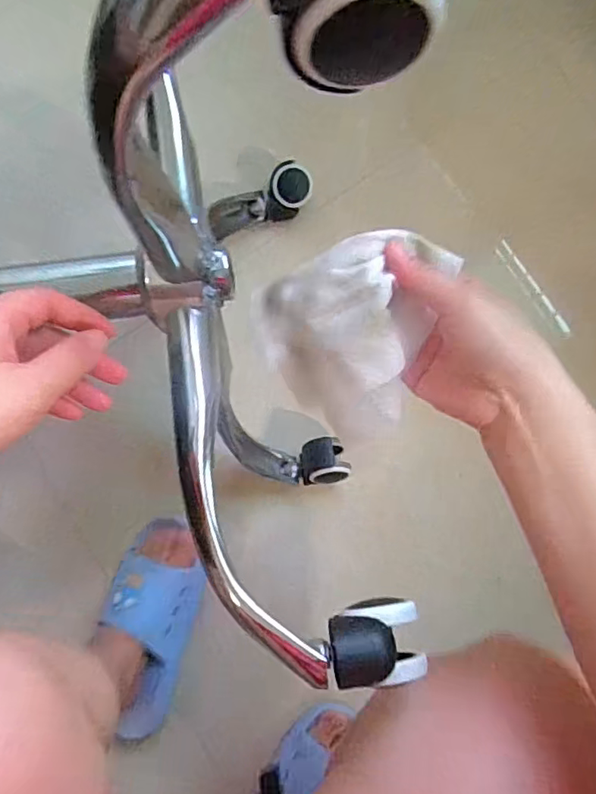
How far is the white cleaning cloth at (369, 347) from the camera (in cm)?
32.0
